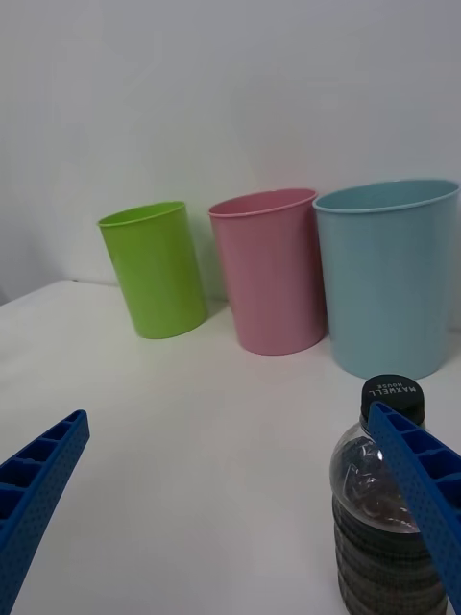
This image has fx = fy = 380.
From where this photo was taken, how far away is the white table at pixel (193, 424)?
467 mm
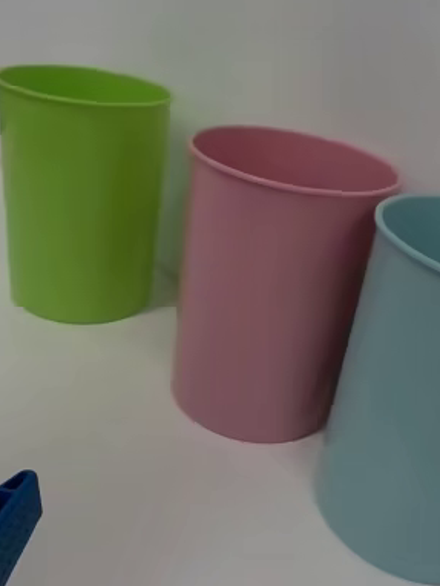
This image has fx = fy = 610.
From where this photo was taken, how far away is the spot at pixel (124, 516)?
408 mm
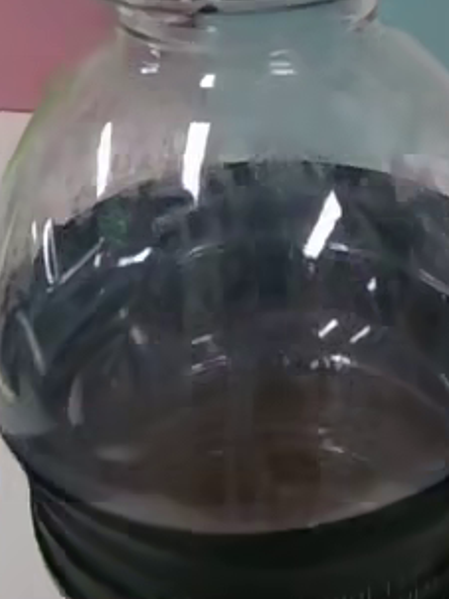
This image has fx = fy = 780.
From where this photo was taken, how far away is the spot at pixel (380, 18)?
317 mm
